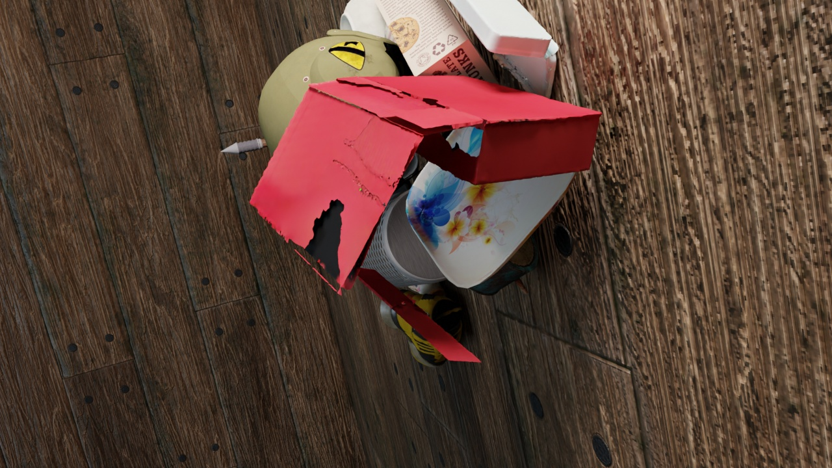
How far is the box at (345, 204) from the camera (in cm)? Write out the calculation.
Opposite edges: (592, 109), (447, 360)
True size ≈ 24.8 cm
Size in pixels = √((592 − 447)² + (360 − 109)²) = 290 px
Focal length ≈ 600 px
Distance from the camera = focal length × true size ÷ size in pixels = 600 × 24.8 ÷ 290 = 51.3 cm
